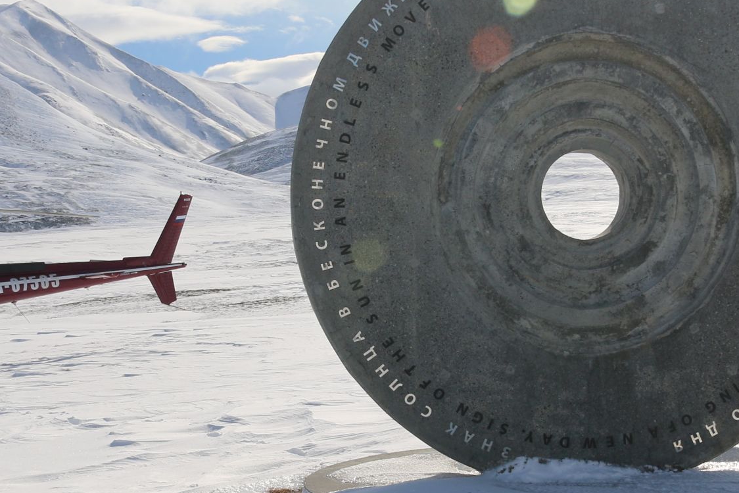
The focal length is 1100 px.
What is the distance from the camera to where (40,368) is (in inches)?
554

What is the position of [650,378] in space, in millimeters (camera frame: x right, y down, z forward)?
(1406, 667, 5573)

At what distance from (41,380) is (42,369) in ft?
3.68

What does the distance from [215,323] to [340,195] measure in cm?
1282

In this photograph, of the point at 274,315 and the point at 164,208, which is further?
the point at 164,208

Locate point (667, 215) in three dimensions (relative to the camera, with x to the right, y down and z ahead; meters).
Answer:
(1.49, -0.15, 5.63)

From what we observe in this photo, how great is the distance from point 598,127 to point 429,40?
97cm

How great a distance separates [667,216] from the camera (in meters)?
5.63

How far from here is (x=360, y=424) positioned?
8.96 m

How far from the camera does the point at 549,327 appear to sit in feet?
18.4

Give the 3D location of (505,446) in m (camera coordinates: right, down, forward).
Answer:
(0.69, 1.02, 5.59)

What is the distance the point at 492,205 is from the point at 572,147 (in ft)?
1.64

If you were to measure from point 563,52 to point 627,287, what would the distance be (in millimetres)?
1211

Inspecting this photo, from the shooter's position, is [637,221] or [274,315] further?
[274,315]

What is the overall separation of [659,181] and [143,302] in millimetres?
18572

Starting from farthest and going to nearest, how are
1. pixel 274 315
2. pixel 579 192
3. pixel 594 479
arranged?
pixel 579 192
pixel 274 315
pixel 594 479

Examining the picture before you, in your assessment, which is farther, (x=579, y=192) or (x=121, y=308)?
(x=579, y=192)

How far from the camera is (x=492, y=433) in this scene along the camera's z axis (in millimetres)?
5599

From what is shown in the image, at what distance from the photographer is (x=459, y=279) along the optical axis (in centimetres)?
561

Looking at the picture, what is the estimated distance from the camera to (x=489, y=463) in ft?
18.4

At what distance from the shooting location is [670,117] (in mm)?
5615

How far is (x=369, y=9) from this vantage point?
219 inches

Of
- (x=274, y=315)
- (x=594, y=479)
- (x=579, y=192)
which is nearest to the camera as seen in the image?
(x=594, y=479)
